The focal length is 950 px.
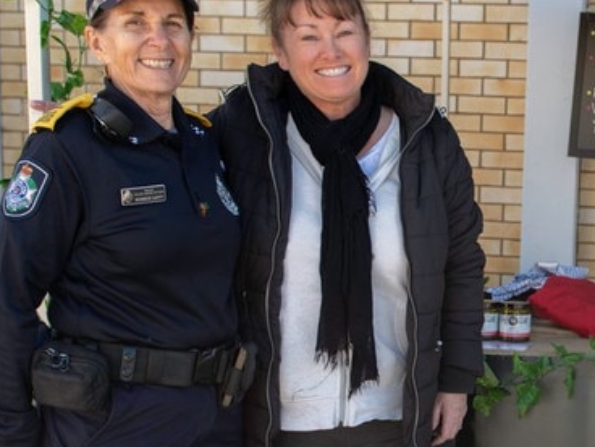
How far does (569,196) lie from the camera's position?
4906 mm

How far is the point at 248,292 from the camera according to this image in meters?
2.26

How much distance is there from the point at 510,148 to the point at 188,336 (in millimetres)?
3394

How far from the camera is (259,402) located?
7.49ft

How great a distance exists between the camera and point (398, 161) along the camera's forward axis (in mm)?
2318

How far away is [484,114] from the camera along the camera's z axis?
16.6 feet

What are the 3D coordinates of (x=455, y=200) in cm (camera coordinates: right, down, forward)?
(39, -6, 235)

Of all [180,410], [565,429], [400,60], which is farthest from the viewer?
[400,60]

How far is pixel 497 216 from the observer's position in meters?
5.14

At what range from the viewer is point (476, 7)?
5.00m

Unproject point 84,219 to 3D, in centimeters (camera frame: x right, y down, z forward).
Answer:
(-42, -1, 194)

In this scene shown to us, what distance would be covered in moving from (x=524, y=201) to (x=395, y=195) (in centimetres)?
287

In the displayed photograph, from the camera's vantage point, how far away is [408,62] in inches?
202

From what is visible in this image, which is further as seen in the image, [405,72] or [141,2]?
[405,72]

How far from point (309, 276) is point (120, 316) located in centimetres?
48

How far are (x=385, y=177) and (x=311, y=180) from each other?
0.60ft

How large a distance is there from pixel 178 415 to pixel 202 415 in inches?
2.8

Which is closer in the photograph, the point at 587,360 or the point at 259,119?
the point at 259,119

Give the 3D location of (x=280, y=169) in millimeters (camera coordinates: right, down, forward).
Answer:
(-39, -126, 2226)

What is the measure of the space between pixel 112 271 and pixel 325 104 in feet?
2.31

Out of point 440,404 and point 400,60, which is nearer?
point 440,404

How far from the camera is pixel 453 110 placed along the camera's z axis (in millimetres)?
5092

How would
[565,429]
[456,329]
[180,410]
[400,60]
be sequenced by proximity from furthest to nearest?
[400,60]
[565,429]
[456,329]
[180,410]
